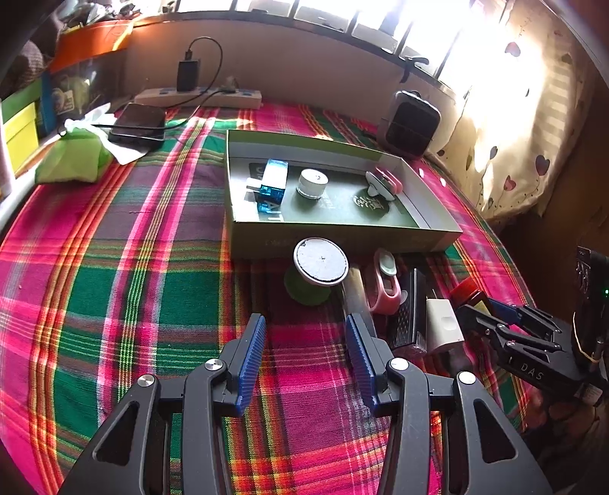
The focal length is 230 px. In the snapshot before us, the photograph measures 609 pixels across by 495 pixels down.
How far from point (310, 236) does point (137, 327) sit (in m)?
0.12

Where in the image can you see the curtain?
(513, 126)

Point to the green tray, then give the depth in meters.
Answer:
[342, 239], 0.167 meters

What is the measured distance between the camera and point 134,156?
0.603 feet

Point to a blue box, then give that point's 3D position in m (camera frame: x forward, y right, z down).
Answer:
(272, 187), at (0.194, -0.027, -0.061)

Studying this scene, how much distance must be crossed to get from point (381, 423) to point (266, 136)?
0.28 meters

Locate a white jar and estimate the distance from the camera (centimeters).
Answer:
(312,182), 21.0 centimeters

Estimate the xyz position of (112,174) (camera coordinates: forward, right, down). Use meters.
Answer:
(0.175, -0.202, -0.088)

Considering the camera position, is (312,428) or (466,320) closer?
(312,428)

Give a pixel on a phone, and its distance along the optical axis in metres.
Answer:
[139, 122], 0.215 metres

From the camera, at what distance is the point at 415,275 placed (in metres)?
0.16

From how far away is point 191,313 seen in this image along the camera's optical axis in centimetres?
12.6

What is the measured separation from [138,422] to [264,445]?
0.07 m

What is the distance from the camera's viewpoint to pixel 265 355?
0.12 metres

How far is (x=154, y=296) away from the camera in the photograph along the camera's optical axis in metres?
0.12

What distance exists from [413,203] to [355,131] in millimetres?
264

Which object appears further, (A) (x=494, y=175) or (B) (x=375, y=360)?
(A) (x=494, y=175)

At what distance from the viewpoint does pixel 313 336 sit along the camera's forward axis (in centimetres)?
14.0

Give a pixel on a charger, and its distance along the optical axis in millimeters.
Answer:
(188, 76), 302 millimeters

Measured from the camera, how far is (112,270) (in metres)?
0.12

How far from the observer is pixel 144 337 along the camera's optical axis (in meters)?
0.11

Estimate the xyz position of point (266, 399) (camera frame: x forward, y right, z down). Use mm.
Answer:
(108, -20, 75)

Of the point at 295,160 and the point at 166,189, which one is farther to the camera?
the point at 295,160
